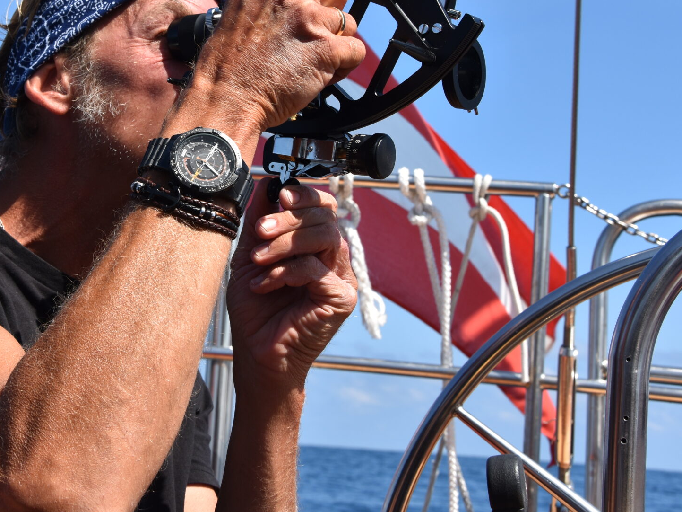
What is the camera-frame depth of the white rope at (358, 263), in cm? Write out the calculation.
Edges: (341, 176), (379, 338)
True size parallel to the image plane: about 25.3 cm
Size in pixels = sqrt((379 - 341)^2 + (338 - 176)^2) = 166 px
Focal length: about 1610 px
Distance = focal length * true size / size in pixels = 1610 * 25.3 / 166 = 245.4 cm
